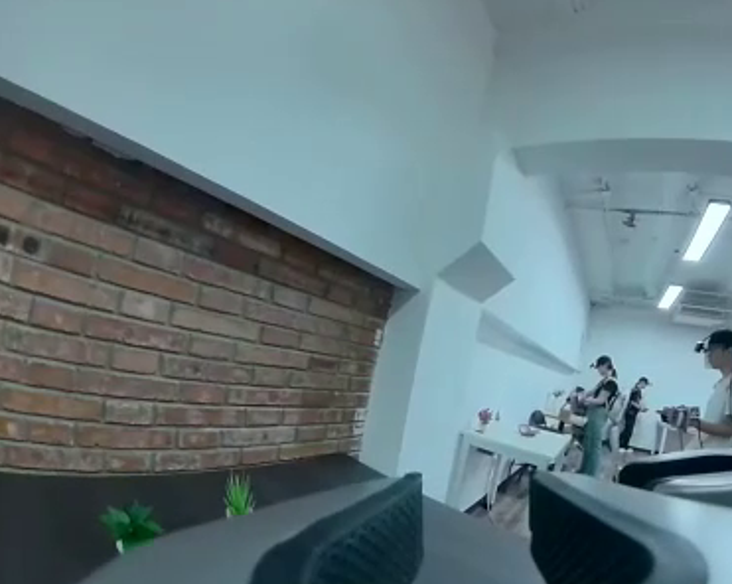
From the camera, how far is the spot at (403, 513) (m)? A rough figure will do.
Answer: Roughly 0.08 m.
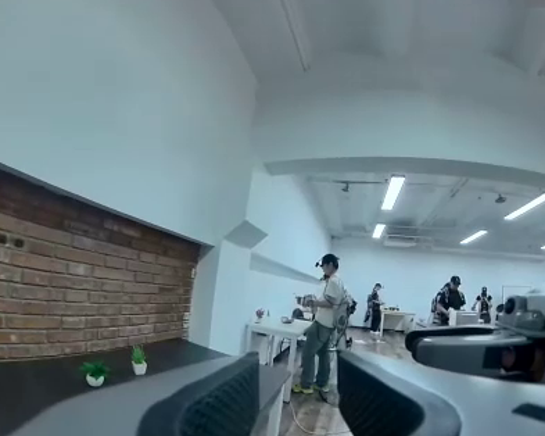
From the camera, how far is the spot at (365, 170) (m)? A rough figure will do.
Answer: Roughly 1.52 m.
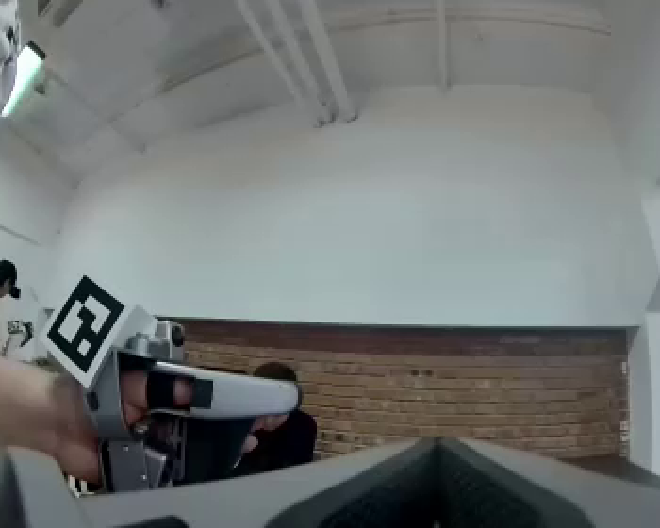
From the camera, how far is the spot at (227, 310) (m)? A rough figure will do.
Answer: Roughly 1.70 m.
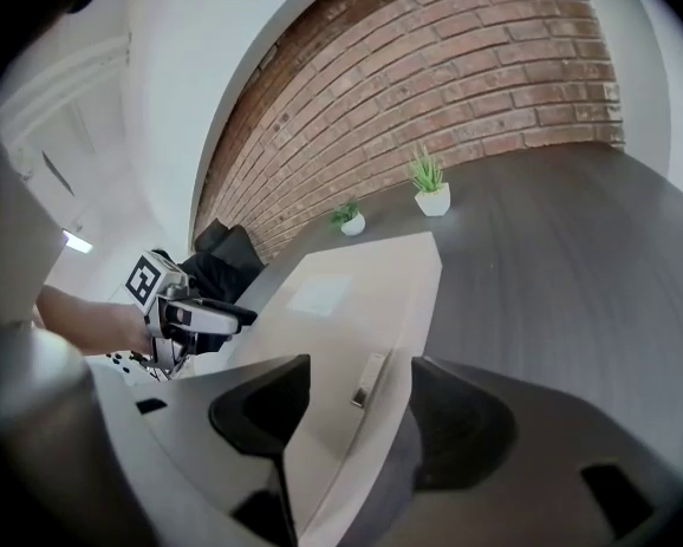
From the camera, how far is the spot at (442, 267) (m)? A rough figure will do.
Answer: Roughly 0.21 m.
